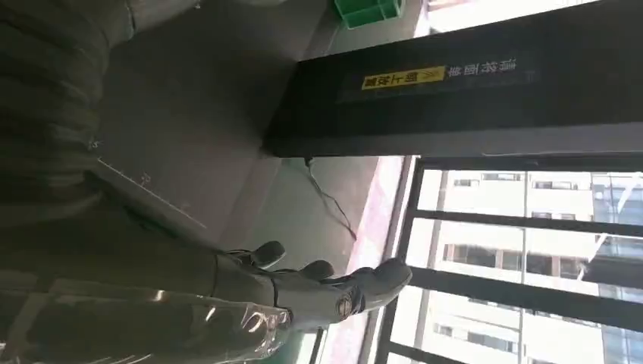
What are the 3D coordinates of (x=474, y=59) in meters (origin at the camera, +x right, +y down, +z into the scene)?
(0.145, -0.119, 0.309)

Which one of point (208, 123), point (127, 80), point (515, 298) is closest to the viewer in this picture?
point (127, 80)

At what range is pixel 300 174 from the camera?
49.7 centimetres

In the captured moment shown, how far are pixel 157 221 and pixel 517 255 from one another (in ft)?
8.08

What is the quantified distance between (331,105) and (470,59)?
146 millimetres

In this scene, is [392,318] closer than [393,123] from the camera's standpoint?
No

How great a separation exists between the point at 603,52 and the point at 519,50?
6.0cm

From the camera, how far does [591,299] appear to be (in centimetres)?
172.7

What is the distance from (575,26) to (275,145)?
308 mm

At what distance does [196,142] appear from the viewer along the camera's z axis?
31.1 centimetres

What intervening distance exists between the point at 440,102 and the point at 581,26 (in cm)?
12.7

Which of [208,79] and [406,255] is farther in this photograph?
[406,255]

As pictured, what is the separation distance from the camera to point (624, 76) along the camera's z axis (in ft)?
0.78

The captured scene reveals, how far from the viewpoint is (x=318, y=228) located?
55.8cm

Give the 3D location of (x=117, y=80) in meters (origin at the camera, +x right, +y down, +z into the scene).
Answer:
(-0.154, -0.079, 0.245)

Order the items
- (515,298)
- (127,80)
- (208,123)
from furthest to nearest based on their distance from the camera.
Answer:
1. (515,298)
2. (208,123)
3. (127,80)

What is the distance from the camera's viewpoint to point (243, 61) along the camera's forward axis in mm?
357

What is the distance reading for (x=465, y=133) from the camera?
10.96 inches

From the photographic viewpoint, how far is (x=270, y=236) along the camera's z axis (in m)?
0.44

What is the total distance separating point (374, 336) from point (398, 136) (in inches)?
79.54

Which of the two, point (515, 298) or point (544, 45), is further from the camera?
point (515, 298)

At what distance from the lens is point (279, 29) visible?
40.9 cm

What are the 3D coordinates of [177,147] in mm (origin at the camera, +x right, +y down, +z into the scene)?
(-130, -33, 293)
